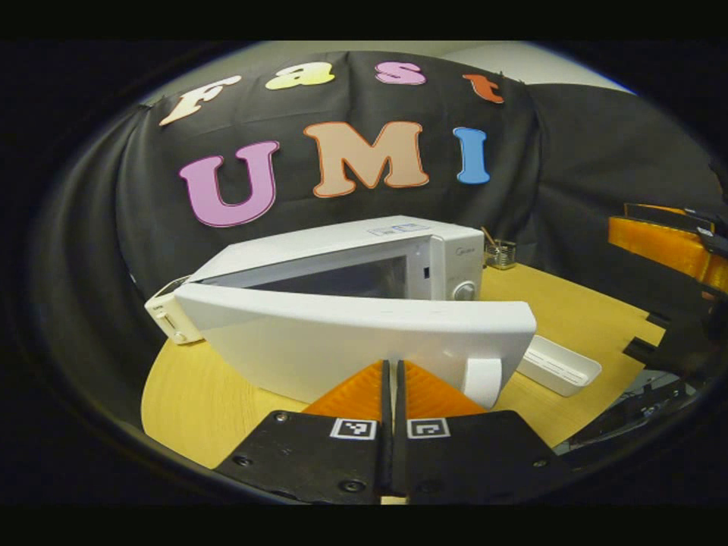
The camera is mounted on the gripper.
1. From where this photo was taken, how far away is the spot at column 429, row 431? Round it.
6 centimeters
2. How far from the spot at column 429, row 431 is the spot at column 541, row 418? Round it.
29 centimeters
3. Estimate the distance from the camera to the spot at column 435, row 425. Round it.
7 centimeters
